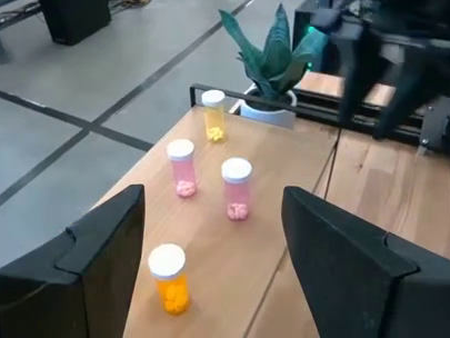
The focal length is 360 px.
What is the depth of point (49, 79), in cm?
284.4
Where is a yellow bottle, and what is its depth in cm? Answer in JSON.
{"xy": [167, 258], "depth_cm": 25.8}
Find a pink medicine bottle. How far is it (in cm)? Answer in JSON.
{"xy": [181, 148], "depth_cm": 35.2}
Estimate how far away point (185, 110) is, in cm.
232.6
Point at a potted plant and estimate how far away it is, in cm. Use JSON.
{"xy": [276, 65], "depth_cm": 56.6}
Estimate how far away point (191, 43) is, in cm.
308.8
